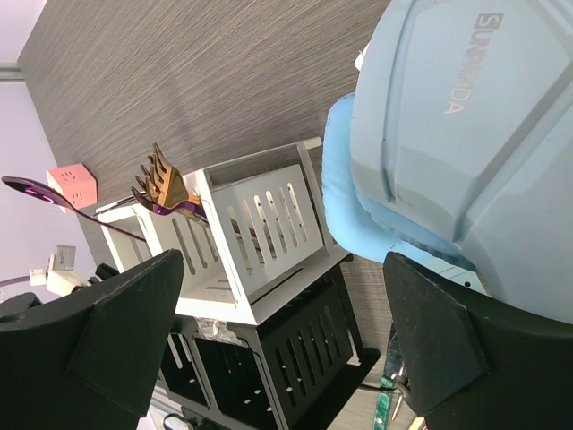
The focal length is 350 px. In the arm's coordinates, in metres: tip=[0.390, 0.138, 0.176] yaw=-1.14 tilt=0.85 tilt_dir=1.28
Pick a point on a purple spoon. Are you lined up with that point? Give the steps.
Purple spoon: at (30, 187)
Spot straight below the gripper: (420, 183)
Gap right in the image: about -0.260 m
Gap up in the image: about -0.014 m
Image right, in the arm's axes = (cos(yaw), sin(yaw)) = (cos(-1.14), sin(-1.14)) = (0.418, -0.909)
Image up, in the arm's axes = (-sin(yaw), cos(yaw)) = (0.909, 0.418)
Move = gap right * image right + gap up * image up = -0.260 * (0.418, -0.909) + (-0.014) * (0.909, 0.418) = (-0.121, 0.230) m
Goal = tip + move = (0.390, 0.138) + (-0.121, 0.230) = (0.269, 0.368) m
Length of the move = sqrt((-0.121)^2 + 0.230^2) = 0.260 m
Lined up (within 0.02 m)? 0.260 >= 0.02, so no
